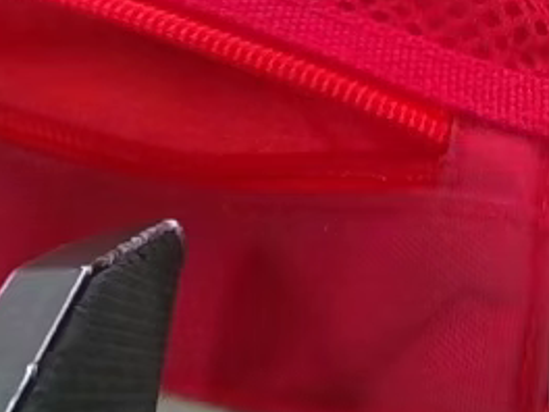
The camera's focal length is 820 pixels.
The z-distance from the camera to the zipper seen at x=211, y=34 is 113 millimeters.
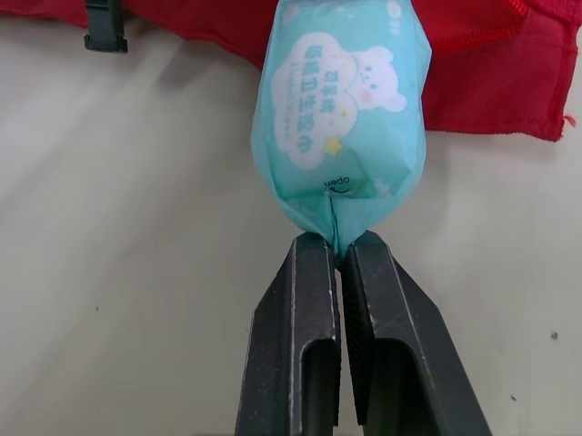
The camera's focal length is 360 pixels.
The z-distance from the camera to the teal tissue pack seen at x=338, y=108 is 84 millimeters.
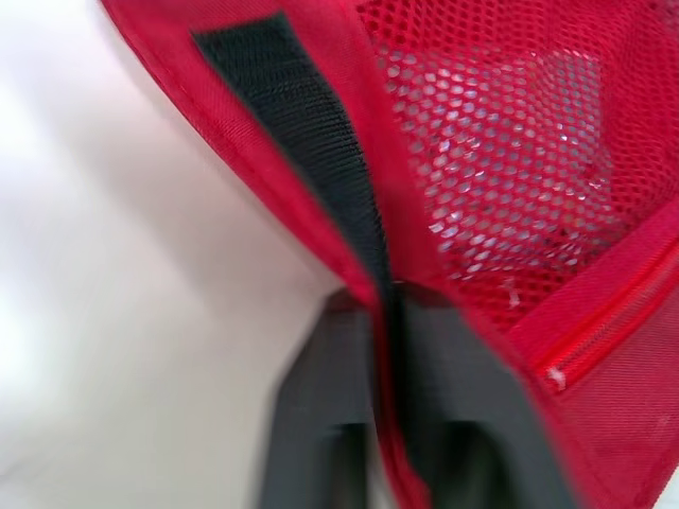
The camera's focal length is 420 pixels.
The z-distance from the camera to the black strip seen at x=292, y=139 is 89 millimeters.
